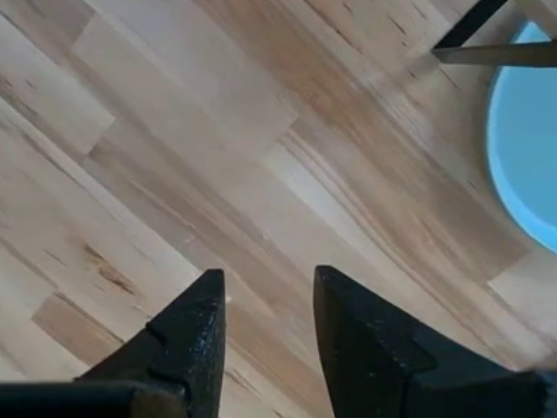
1. Where along the depth axis is pixel (373, 403), counting from the camera, in inches?
2.9 in
2. How far off is pixel (282, 168) from whoever took this picture, in inches?
11.9 in
3. Report the depth value at pixel (391, 154). (Unit: inches)
11.7 in
4. does pixel (265, 41) exceed 7 in in distance from the camera
Reply YES or NO.
YES
5. Depth to pixel (38, 241), please. (Unit: inches)
12.7 in
6. What is the distance between the camera and pixel (120, 207), in inches?
12.3 in
7. what is distance of pixel (248, 308) to the camera
(Unit: inches)
13.2 in
